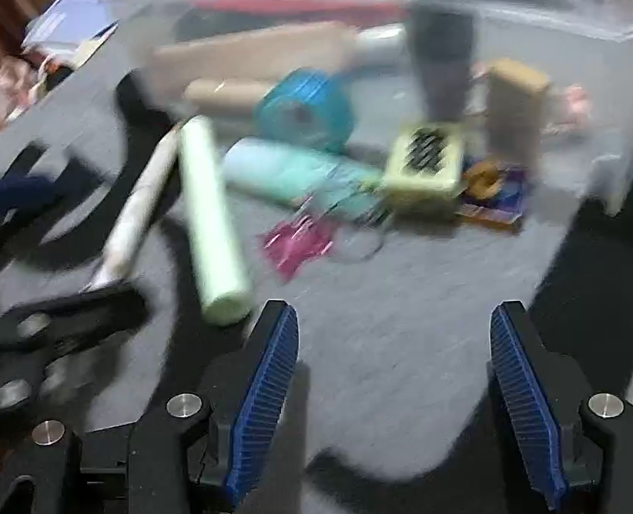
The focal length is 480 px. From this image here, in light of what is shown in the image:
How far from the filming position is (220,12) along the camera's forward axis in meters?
0.176

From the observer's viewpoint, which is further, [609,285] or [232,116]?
[232,116]

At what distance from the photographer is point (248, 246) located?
0.578 feet

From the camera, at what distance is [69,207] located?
0.211 metres

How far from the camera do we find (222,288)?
149 mm

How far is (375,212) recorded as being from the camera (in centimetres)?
16.9

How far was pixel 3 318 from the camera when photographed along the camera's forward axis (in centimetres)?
11.5

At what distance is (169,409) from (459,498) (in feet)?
0.252

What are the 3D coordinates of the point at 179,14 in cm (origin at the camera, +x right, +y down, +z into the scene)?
(-6.5, -10.5, 18.7)

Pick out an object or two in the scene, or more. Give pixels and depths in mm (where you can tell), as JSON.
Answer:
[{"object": "clear bin", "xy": [554, 25]}, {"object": "small card", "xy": [497, 204], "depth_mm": 162}]

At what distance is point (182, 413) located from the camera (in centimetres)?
8.0

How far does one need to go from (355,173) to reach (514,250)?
0.064 m

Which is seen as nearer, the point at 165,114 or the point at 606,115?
the point at 606,115

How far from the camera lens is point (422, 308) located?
0.147 metres

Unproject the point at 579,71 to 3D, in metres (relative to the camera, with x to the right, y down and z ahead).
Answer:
(0.082, -0.057, 0.124)

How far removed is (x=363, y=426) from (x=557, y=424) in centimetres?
6.6

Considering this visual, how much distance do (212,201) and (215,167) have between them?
2.3 cm

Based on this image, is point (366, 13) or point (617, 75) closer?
point (617, 75)
